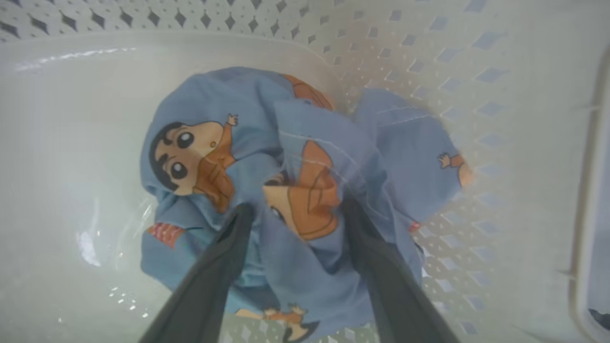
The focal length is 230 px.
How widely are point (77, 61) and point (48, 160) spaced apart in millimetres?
52

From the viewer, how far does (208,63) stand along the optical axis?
0.122m

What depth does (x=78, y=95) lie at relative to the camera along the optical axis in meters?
0.111

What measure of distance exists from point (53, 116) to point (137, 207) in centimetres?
6.0

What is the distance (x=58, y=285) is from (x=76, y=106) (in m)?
0.097

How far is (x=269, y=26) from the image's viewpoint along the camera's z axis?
10.7 cm

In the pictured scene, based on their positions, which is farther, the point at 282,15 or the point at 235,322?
the point at 235,322

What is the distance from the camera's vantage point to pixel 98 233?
0.125 metres

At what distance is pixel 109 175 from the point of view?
12.4 centimetres

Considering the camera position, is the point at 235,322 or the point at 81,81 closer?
the point at 81,81

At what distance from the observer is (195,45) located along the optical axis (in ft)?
0.378

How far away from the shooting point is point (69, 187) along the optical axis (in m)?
0.117

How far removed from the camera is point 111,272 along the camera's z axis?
129 mm

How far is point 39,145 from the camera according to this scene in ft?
0.358

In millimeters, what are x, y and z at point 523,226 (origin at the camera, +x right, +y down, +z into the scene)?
(80, 22, 82)

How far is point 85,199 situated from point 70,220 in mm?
13

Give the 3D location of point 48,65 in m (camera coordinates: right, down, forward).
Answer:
(-0.117, -0.046, 0.101)

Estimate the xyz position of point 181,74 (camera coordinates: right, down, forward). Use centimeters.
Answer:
(-6.5, -4.9, 12.4)

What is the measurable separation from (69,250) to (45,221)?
1.9 centimetres

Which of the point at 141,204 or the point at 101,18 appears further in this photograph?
the point at 141,204

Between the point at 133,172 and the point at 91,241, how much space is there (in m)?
0.043
